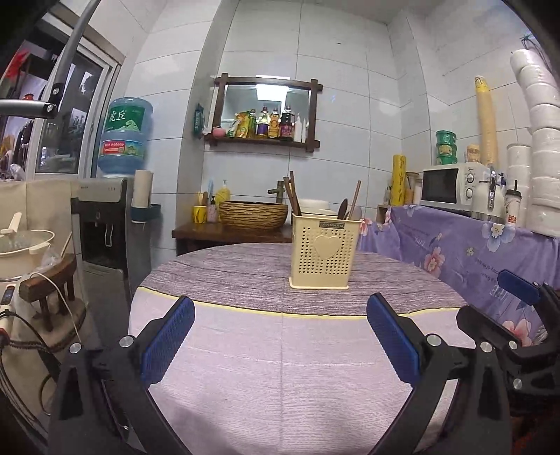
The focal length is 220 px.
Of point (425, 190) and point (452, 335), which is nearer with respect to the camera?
point (452, 335)

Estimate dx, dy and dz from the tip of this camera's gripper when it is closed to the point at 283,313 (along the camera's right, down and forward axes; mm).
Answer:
(5, 95, 212)

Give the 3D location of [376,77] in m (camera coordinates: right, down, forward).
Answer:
(0.792, -1.302, 1.283)

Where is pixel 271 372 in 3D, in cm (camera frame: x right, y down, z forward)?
(-1.0, 15.5, 20.7)

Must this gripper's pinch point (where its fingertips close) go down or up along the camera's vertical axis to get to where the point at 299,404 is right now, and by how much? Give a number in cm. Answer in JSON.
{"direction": "down", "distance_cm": 13.1}

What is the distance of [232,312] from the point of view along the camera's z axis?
0.33 metres

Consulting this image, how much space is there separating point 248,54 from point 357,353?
1860 millimetres

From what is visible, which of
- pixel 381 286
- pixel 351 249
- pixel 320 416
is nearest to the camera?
pixel 320 416

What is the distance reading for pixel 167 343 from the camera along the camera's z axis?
7.5 cm

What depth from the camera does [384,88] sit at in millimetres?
1304

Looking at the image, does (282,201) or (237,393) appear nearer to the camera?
(237,393)

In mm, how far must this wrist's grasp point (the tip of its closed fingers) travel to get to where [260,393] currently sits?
134

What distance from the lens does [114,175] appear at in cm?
75.7

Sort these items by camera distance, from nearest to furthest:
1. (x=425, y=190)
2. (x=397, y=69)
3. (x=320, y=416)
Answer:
(x=320, y=416) < (x=425, y=190) < (x=397, y=69)

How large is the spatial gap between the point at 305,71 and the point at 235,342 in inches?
67.51

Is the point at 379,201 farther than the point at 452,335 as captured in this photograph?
Yes

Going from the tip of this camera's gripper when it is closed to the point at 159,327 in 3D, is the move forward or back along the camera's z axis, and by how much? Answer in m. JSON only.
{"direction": "back", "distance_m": 0.056}

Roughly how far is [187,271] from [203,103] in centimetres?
118.2

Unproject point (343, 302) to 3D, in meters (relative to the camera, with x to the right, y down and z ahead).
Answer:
(0.122, 0.130, 0.391)

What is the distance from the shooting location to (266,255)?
0.67 meters

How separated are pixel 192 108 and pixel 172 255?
0.83 meters

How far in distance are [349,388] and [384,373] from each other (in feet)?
0.17

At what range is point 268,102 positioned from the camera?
51.54 inches

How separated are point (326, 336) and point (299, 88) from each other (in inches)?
61.44

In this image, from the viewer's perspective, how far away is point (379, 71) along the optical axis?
4.174 ft

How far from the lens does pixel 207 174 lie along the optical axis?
1.36 metres

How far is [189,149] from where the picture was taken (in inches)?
42.13
